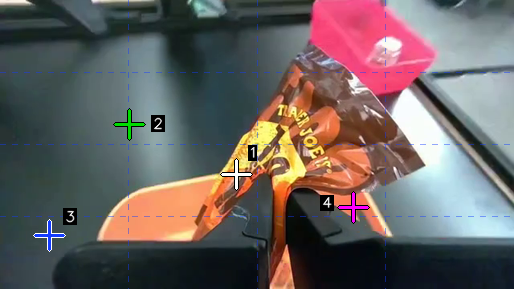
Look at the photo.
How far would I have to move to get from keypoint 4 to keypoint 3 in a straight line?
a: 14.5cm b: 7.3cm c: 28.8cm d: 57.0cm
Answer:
c: 28.8cm
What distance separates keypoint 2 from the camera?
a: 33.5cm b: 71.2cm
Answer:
a: 33.5cm
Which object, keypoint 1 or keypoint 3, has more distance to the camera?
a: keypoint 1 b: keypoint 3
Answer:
b: keypoint 3
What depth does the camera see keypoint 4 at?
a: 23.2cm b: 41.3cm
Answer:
a: 23.2cm
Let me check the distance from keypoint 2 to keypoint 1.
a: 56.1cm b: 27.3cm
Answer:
b: 27.3cm
